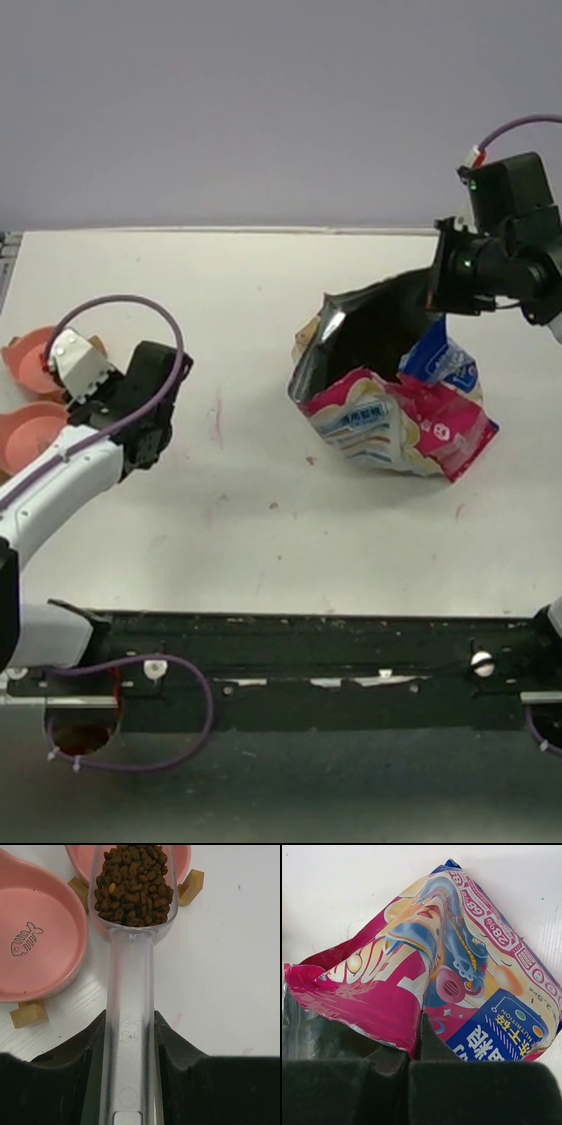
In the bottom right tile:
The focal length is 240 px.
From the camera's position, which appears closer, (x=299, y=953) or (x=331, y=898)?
(x=331, y=898)

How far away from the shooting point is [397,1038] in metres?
0.099

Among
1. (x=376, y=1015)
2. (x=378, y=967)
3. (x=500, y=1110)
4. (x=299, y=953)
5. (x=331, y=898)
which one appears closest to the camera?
(x=500, y=1110)

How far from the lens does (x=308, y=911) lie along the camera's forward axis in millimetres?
521

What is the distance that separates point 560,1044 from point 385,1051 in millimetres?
391

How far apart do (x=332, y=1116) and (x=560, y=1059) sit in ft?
1.463

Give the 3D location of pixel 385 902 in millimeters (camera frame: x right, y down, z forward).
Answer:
(-68, -158, 457)

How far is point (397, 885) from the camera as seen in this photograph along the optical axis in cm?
44.5

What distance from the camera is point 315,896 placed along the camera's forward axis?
0.510 metres

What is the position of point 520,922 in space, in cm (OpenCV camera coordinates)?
(15.9, -10.1, 38.2)

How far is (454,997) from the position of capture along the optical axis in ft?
0.629

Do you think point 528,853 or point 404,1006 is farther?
point 528,853

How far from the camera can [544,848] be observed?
1.172ft

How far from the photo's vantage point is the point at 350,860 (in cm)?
47.2

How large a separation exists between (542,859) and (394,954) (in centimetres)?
34.3

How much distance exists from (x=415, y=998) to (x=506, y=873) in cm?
34.5

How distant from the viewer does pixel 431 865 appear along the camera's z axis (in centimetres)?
41.9

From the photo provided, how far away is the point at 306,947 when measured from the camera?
53.5 centimetres

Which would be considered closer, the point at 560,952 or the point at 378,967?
the point at 378,967

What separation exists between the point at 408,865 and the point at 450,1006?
0.344 meters

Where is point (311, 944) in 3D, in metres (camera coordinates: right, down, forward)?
(-0.242, -0.090, 0.530)

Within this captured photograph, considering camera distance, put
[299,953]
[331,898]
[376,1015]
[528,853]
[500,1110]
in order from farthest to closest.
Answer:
[299,953]
[331,898]
[528,853]
[376,1015]
[500,1110]

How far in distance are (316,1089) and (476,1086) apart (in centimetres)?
2.1
